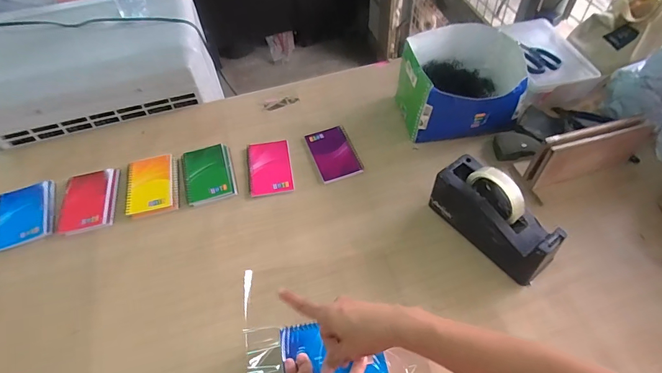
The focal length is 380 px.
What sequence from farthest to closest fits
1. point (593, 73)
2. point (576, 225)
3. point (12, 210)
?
1. point (593, 73)
2. point (12, 210)
3. point (576, 225)

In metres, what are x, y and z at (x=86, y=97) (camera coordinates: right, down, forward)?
(-0.549, -0.200, 0.854)

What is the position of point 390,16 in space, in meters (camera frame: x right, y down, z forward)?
(0.368, -1.054, 2.368)

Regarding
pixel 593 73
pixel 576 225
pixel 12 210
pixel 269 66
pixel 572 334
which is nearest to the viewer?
pixel 572 334

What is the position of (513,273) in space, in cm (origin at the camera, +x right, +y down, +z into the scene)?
(29.2, 13.9, 60.9)

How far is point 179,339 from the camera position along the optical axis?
0.569 meters

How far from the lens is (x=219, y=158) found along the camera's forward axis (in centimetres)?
77.2

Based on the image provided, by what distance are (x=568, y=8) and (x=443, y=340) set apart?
116.4 centimetres

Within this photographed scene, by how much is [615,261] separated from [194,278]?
703mm

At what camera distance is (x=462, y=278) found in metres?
0.609

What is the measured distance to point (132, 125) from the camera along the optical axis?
899 millimetres

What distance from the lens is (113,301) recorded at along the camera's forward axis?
2.048 feet

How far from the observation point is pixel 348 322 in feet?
1.376

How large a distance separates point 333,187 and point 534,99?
1.654 ft

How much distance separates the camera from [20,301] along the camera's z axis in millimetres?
629

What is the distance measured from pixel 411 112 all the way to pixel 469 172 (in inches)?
8.18

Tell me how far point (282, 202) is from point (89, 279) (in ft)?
1.151

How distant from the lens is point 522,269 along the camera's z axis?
0.590 m

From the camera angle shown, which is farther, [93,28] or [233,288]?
[93,28]

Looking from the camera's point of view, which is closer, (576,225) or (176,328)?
(176,328)

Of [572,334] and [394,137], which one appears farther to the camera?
[394,137]

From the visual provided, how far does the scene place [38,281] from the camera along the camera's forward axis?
647 mm

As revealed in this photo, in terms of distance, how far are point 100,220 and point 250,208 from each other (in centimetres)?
27.8
